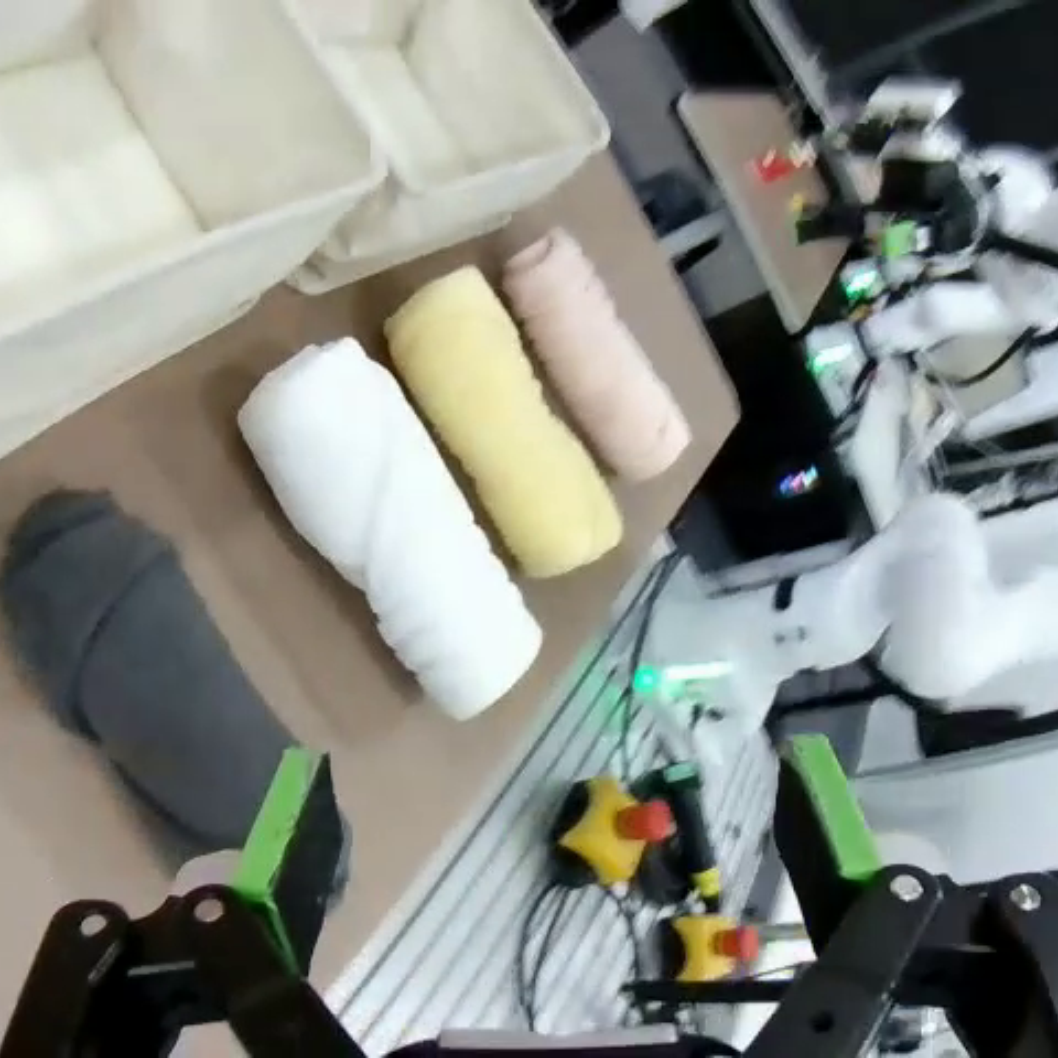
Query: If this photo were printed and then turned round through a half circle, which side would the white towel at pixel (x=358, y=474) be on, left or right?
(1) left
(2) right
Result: (2) right
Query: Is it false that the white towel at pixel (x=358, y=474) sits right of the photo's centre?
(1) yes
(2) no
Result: (1) yes
